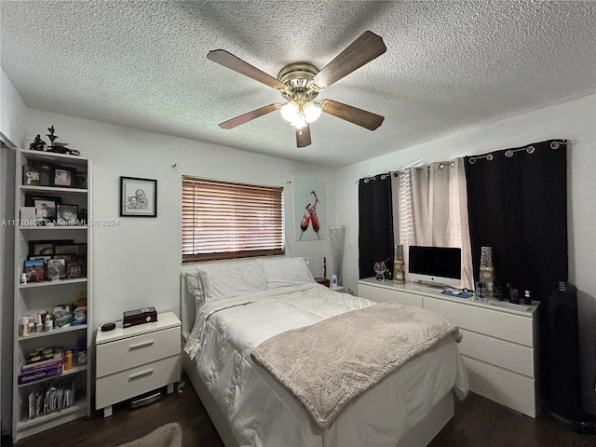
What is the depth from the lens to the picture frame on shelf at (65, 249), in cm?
206.8
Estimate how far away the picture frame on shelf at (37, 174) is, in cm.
187.4
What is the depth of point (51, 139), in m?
1.909
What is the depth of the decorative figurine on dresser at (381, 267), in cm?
317.2
